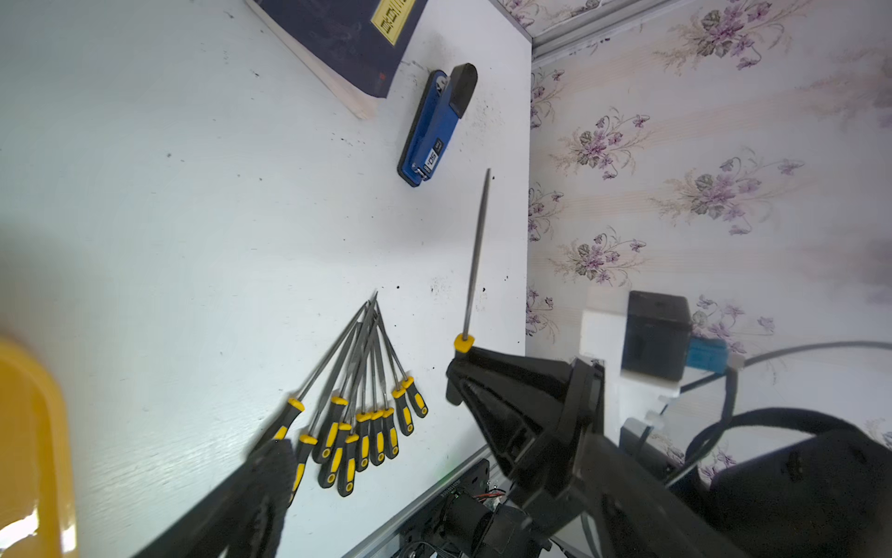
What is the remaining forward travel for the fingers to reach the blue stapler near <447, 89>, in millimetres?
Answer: 387 mm
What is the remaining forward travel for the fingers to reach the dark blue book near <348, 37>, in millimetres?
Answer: 316 mm
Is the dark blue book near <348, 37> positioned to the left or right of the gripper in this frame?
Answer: Left
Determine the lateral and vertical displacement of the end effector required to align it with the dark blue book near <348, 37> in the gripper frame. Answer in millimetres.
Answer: Left by 91 mm, then up by 145 mm
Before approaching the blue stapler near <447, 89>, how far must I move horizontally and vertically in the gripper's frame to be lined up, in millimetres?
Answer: Right by 10 mm, then up by 105 mm
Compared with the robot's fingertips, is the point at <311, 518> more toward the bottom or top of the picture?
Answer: Bottom
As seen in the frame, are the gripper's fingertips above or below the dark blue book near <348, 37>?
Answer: Below
